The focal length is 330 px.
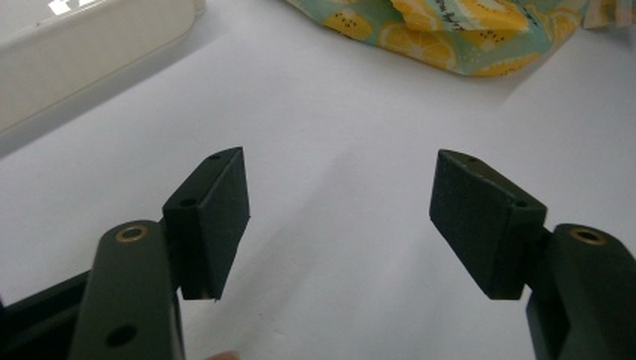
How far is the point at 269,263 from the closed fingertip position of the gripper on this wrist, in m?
0.06

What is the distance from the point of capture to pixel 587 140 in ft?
0.67

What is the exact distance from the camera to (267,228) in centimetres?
14.9

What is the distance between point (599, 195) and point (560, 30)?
11.5cm

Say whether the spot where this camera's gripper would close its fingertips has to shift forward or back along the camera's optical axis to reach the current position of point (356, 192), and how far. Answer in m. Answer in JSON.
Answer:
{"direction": "forward", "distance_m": 0.055}

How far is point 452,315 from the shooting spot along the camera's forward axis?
14.1cm

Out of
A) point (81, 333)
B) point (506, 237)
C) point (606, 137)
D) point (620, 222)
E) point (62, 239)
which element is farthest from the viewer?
point (606, 137)

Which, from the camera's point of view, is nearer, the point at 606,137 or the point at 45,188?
the point at 45,188

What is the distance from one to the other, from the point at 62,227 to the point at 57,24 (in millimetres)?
87

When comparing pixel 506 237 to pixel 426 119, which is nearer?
pixel 506 237

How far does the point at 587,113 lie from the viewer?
215 millimetres

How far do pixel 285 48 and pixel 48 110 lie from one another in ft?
0.43

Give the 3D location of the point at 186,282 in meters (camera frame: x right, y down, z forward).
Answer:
(-0.031, 0.024, 0.076)

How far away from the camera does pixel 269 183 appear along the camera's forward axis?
15.9 cm

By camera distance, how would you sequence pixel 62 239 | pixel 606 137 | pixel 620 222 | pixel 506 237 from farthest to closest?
pixel 606 137
pixel 620 222
pixel 62 239
pixel 506 237

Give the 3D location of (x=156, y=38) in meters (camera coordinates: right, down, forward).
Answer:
(-0.089, -0.079, 0.179)

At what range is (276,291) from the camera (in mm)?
137

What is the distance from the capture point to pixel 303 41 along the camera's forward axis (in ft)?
0.68

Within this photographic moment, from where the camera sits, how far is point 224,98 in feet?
0.59

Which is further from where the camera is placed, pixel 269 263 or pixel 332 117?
pixel 332 117

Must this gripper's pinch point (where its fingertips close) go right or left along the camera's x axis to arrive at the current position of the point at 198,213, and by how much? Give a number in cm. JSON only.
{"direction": "left", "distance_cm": 3.0}

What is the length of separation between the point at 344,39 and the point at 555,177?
0.15 meters

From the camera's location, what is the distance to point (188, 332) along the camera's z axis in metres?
0.13

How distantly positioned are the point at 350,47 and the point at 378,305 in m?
0.16

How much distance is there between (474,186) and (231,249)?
6.8 cm

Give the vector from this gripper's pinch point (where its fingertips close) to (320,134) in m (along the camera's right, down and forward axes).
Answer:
(-0.004, -0.020, 0.069)

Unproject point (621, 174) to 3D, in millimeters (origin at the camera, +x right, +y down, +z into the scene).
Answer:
(181, -3, 193)
